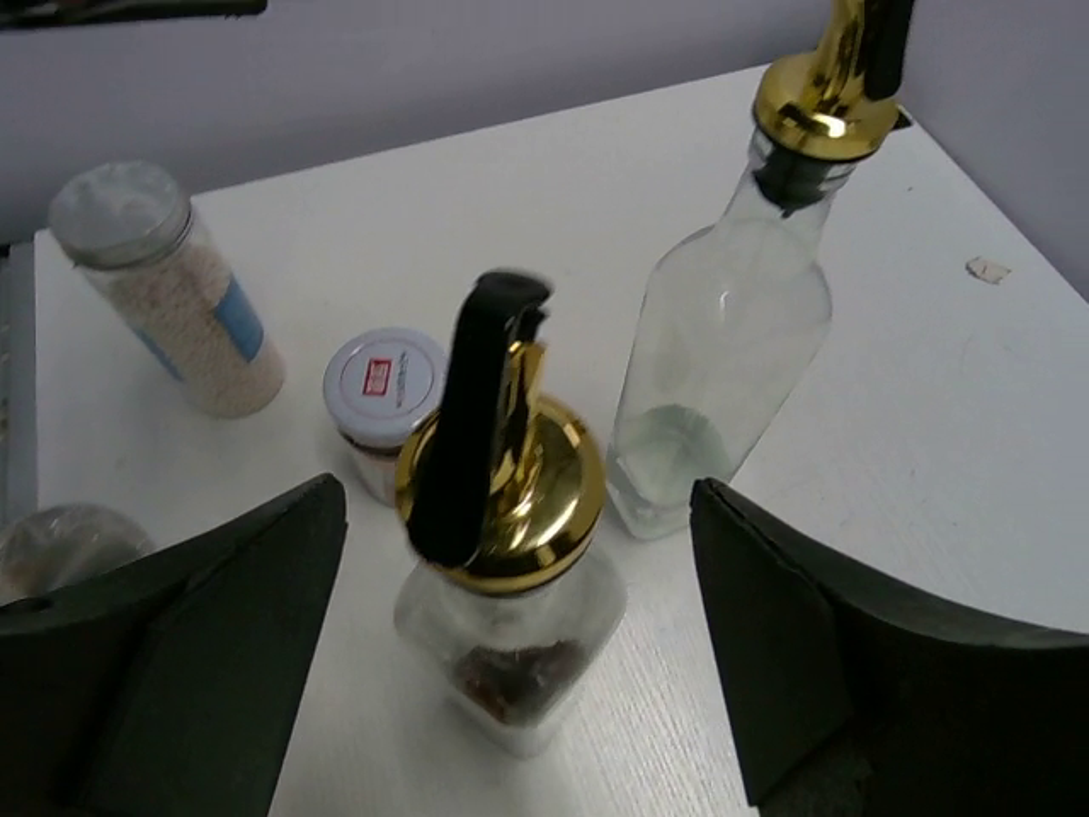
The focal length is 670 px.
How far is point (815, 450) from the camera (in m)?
0.410
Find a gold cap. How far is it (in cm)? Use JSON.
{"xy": [826, 106], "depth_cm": 16.1}
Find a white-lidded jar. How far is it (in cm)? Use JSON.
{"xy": [387, 375], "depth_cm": 31.8}
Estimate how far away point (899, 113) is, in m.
0.567
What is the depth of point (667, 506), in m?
0.351
